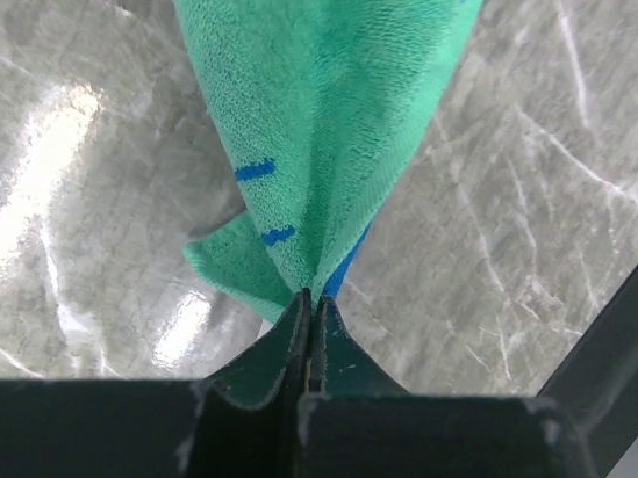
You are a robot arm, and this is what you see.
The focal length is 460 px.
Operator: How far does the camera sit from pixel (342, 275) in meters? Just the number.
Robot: 0.156
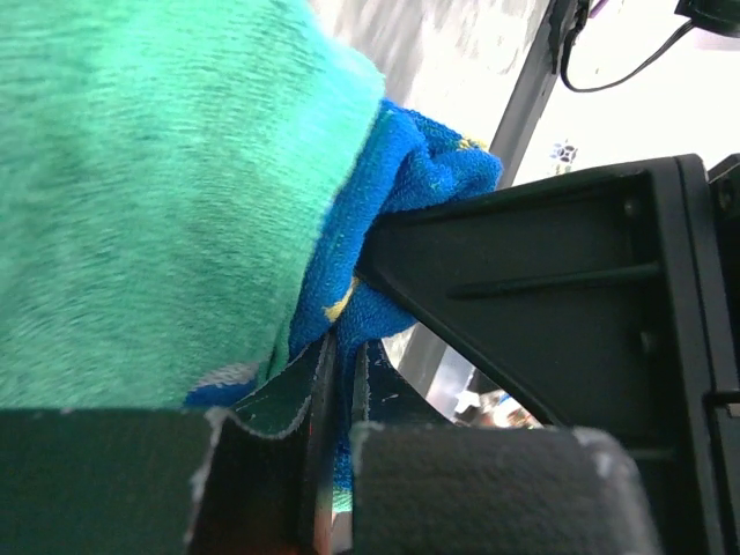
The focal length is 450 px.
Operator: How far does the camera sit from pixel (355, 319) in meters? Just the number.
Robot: 0.130
